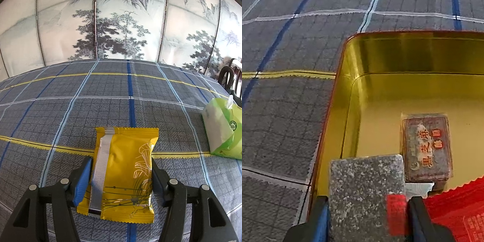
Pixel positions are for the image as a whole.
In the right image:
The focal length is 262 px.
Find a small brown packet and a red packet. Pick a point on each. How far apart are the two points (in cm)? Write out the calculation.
Small brown packet: pixel (427, 148), depth: about 16.5 cm
Red packet: pixel (480, 222), depth: about 11.0 cm
Difference across the image: about 3.6 cm
Depth difference = 16.5 - 11.0 = 5.5 cm
Total distance = sqrt(difference across the image^2 + depth difference^2) = sqrt(3.6^2 + 5.5^2) = 6.6 cm
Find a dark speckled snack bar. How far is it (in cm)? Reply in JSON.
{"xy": [366, 231], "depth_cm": 10.0}
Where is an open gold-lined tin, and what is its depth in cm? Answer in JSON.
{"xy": [455, 52], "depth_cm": 20.0}
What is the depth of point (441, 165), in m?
0.158
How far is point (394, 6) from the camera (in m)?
0.295
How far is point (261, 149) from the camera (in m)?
0.211
